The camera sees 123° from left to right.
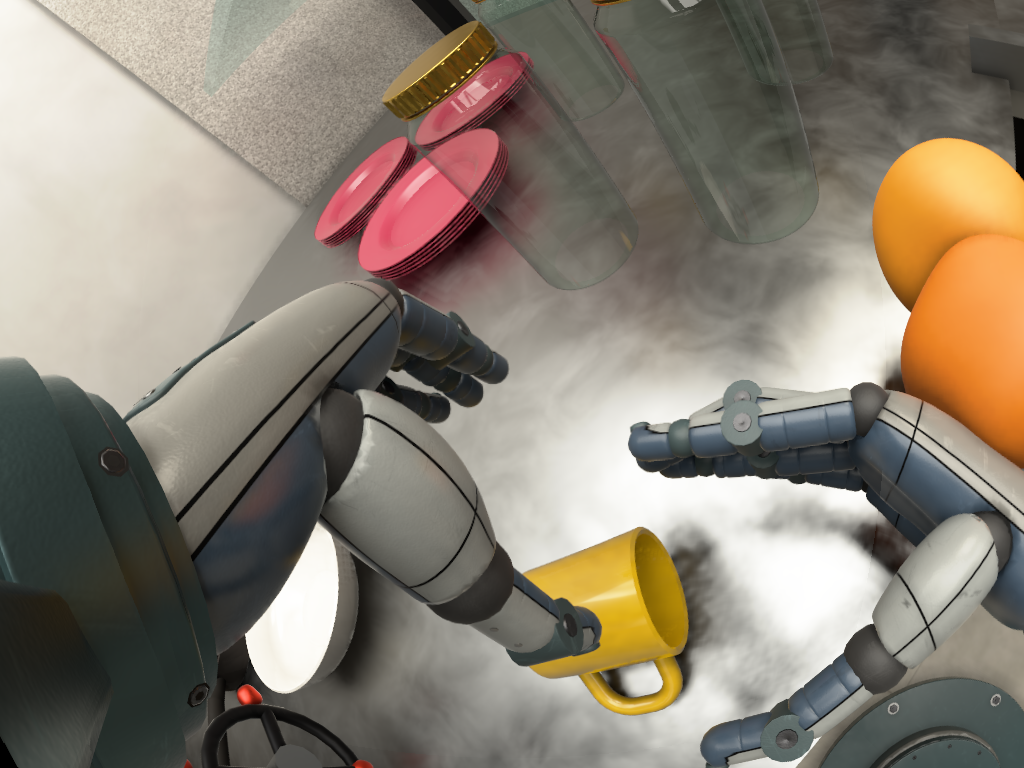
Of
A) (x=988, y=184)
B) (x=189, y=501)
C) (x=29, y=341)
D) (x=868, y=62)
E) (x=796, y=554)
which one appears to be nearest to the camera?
(x=189, y=501)

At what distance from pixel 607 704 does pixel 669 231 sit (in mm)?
349

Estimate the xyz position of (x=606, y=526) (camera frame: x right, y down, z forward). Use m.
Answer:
(0.060, 0.090, 0.289)

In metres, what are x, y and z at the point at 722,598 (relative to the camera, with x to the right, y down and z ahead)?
(0.115, 0.117, 0.224)

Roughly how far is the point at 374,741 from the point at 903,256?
0.467 meters

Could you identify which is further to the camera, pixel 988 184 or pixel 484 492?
pixel 484 492

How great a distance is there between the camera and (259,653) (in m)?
0.379

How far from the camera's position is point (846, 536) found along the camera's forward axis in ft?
0.647

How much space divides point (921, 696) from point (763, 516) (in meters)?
0.939

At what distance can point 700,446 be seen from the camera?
15.2 centimetres

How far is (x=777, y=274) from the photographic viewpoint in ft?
0.952

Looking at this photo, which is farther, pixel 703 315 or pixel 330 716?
pixel 330 716

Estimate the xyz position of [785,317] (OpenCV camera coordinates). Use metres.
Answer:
(0.179, -0.043, 0.274)

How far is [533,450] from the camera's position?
35.3cm

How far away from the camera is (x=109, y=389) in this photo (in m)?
1.075

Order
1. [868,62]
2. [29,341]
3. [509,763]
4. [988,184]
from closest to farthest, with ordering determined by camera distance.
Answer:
[988,184], [509,763], [868,62], [29,341]

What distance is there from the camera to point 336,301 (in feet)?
0.329

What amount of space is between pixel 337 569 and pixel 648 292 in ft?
1.089

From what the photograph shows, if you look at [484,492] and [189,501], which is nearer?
[189,501]

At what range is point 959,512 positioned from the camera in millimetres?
89

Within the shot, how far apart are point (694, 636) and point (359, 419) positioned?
0.759 ft

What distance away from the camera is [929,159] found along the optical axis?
0.116 m

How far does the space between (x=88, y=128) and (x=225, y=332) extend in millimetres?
758
